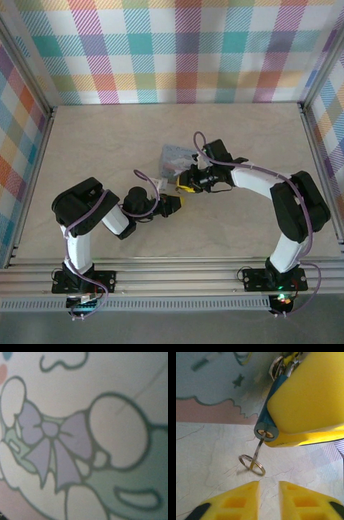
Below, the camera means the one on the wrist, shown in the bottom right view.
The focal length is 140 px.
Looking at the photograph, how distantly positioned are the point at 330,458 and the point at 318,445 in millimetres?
70

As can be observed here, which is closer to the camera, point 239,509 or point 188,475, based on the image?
point 239,509

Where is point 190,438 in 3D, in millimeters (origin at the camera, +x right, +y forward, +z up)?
(-61, 126, -2)

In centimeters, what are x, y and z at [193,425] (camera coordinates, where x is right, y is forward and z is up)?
(-6.3, 13.4, 1.0)

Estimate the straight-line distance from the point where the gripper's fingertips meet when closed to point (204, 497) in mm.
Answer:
54

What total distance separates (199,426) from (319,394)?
122mm

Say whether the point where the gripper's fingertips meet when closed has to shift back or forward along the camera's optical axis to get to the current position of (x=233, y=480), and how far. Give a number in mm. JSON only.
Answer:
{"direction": "forward", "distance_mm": 42}

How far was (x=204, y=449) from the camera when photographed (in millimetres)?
130

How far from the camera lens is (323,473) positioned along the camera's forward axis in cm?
31.4

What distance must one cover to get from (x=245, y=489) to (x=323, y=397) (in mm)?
63

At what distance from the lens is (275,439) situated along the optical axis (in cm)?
6.3

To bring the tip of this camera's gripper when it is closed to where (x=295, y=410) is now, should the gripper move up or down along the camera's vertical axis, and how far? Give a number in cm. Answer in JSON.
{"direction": "up", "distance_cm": 4.5}

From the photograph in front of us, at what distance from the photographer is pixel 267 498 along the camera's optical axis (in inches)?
6.06

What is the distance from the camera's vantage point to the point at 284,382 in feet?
0.162

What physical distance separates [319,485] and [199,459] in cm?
23.7

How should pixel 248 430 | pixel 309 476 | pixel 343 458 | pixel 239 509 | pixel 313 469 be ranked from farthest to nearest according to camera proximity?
pixel 343 458 → pixel 313 469 → pixel 309 476 → pixel 248 430 → pixel 239 509

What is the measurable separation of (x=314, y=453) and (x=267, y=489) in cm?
21.3

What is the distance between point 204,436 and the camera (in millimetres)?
137

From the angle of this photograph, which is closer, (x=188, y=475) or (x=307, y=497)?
(x=307, y=497)

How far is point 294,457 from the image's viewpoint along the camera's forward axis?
0.247m

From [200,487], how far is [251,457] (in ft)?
0.220

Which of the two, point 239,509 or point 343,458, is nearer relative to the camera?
point 239,509

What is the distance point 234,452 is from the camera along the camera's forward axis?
15.4 cm

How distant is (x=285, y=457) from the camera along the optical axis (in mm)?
226

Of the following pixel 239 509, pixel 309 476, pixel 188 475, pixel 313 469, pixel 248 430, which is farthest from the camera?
pixel 313 469

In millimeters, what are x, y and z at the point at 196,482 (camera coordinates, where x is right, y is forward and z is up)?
(-50, 111, -37)

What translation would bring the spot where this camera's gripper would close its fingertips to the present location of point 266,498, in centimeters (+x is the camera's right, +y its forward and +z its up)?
(0.1, 6.1, -3.5)
